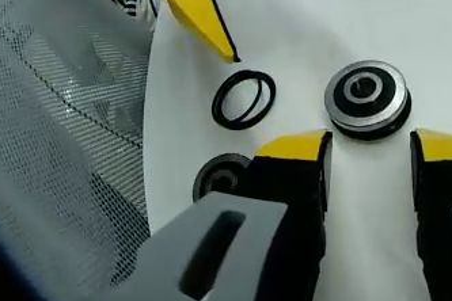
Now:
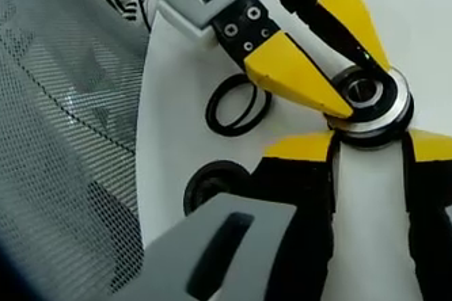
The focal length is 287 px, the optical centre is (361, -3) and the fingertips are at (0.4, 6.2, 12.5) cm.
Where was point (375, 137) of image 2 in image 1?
[374, 131]
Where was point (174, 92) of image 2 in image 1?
[180, 86]
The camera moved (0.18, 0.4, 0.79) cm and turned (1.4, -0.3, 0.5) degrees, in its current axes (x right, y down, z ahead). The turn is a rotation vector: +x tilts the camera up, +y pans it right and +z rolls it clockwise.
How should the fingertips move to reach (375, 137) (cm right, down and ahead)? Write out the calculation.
Match in image 1: (374, 131)
Lens distortion: too large to triangulate
Estimated depth: about 11.6 cm
Right of the camera: about 0.6 cm
Down from the camera: about 6.2 cm
From the fingertips = (right, down, depth) - fingertips = (0.6, 6.2, 11.6) - (0.4, 6.2, 12.5) = (0.2, 0.0, -0.9) cm
If I closed now, would that point be between the fingertips? yes
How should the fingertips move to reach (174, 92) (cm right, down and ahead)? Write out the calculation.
Match in image 1: (180, 86)
Lens distortion: too large to triangulate
Estimated depth: about 17.7 cm
Right of the camera: about -14.3 cm
Down from the camera: about 7.4 cm
From the fingertips = (right, down, depth) - fingertips = (-14.3, 7.4, 17.7) - (0.4, 6.2, 12.5) = (-14.7, 1.2, 5.2) cm
If I closed now, would that point be between the fingertips? no
